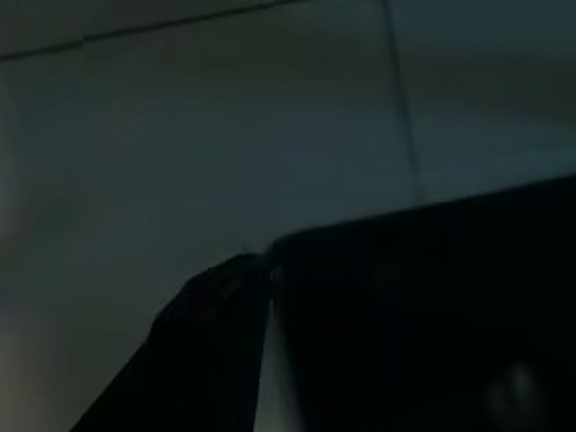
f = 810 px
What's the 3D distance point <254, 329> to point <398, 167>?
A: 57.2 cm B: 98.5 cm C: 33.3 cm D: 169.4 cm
A
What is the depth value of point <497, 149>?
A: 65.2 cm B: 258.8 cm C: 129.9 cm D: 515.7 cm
A
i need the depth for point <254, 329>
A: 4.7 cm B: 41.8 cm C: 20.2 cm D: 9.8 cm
D
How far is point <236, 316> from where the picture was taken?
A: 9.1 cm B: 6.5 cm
A
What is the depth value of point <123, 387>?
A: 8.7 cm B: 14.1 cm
A
